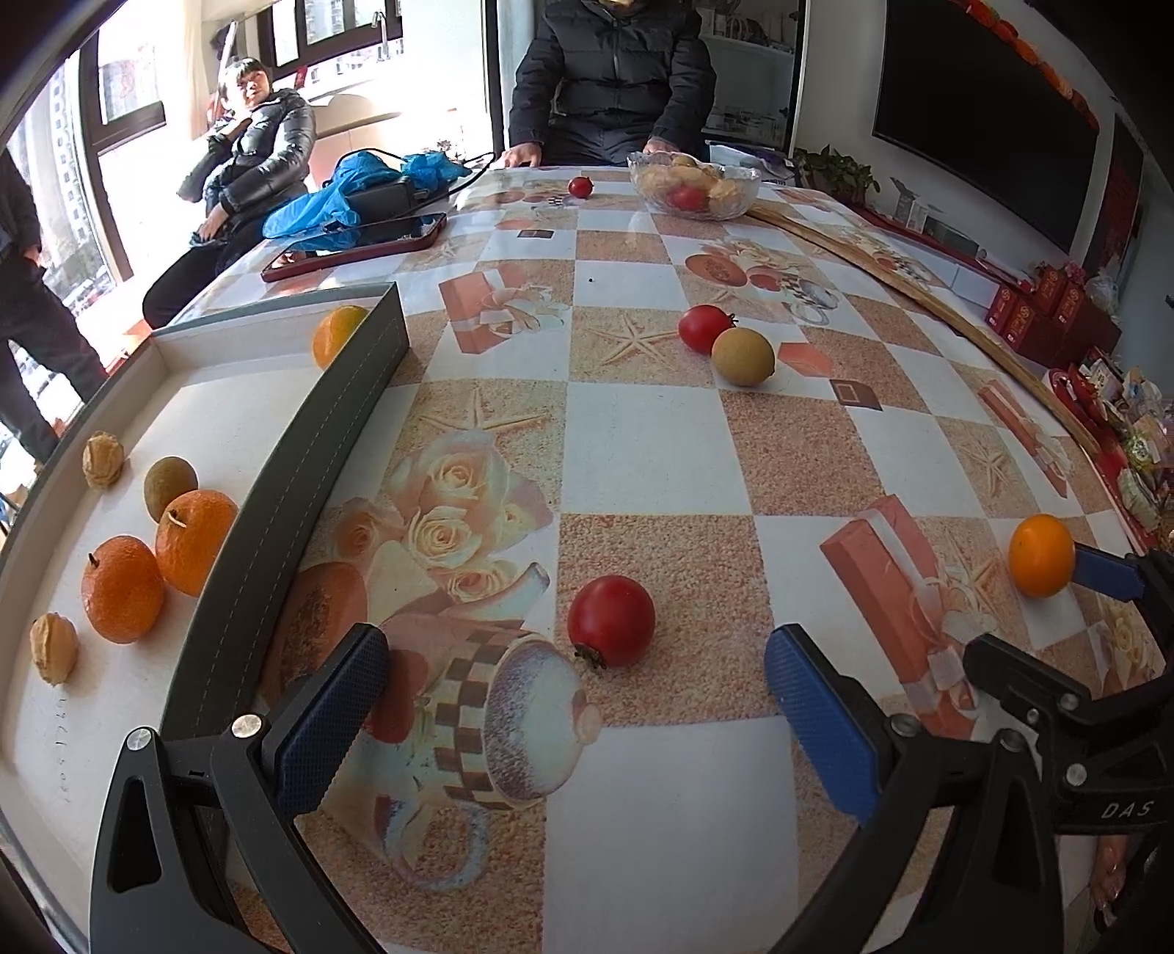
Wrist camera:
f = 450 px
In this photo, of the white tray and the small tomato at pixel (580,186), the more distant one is the small tomato.
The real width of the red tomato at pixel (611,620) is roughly 22mm.
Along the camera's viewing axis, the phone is 289mm out.
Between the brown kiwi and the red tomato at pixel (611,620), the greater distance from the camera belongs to the brown kiwi.
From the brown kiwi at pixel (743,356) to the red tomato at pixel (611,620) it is 124mm.
